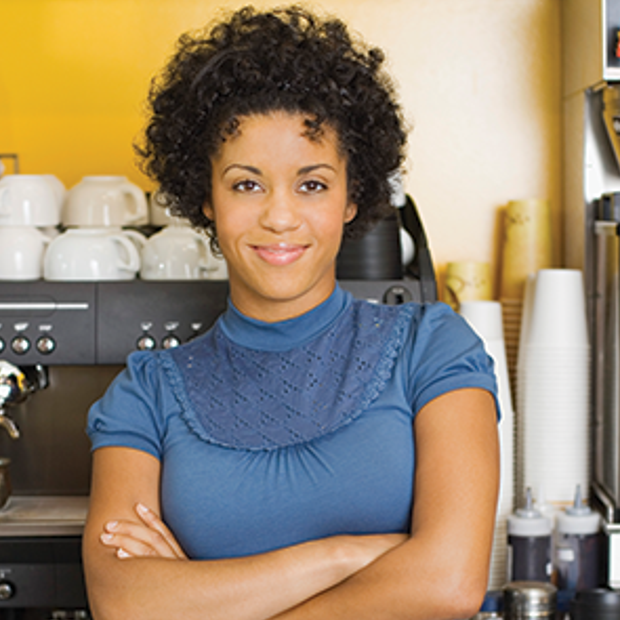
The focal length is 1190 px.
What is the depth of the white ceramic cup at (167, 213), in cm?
229.3
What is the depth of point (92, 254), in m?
2.100
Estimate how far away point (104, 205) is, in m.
2.252
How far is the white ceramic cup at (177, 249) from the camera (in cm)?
212.7
